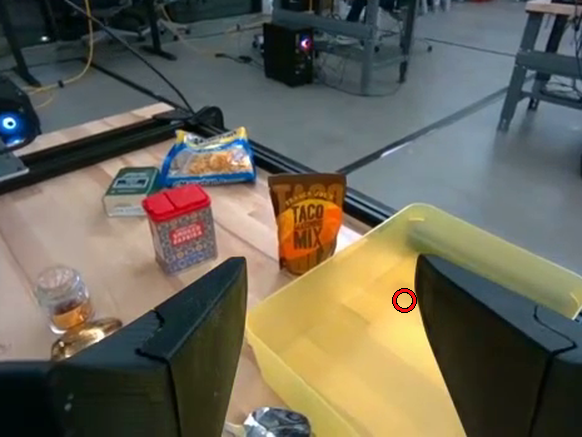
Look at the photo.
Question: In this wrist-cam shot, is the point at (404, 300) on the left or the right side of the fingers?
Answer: Right, I think.

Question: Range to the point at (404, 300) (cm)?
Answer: Roughly 42.7cm.

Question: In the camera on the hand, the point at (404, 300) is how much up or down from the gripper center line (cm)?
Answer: 18.5cm down in the tool frame.

